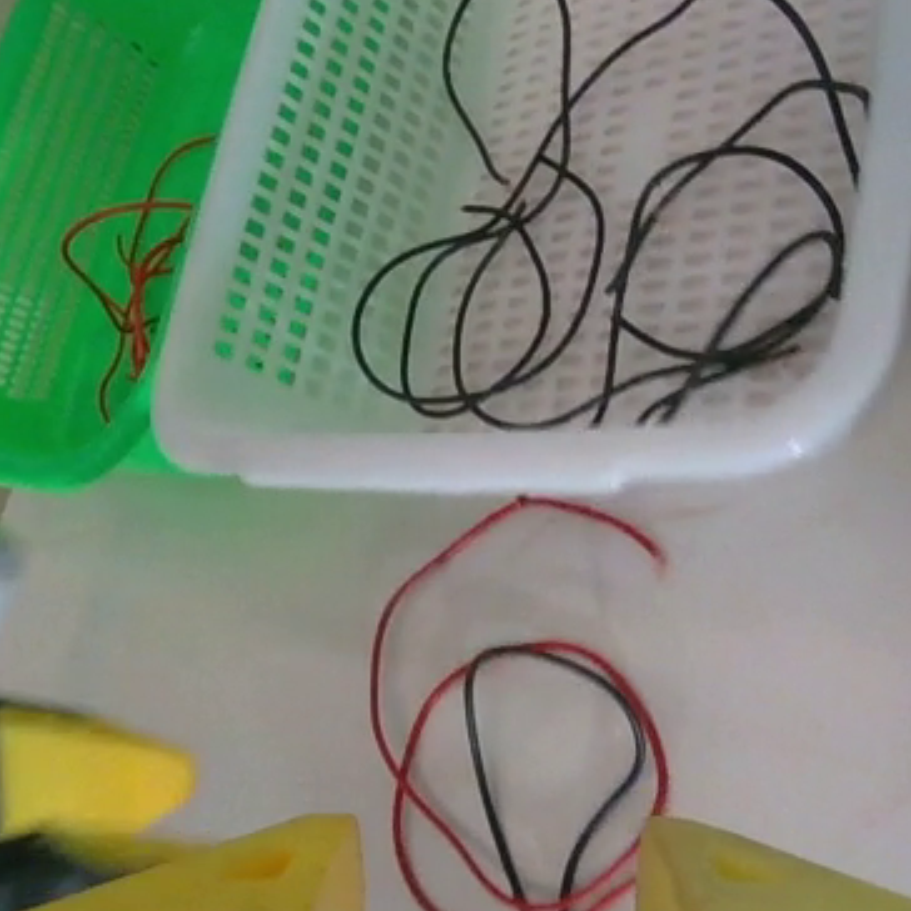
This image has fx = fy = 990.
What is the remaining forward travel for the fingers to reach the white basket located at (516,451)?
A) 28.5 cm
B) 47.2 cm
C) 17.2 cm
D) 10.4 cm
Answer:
C
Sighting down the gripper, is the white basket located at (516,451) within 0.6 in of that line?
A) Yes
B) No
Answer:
B
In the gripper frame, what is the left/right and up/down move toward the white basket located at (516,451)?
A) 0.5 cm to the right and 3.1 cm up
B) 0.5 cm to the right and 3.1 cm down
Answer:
B
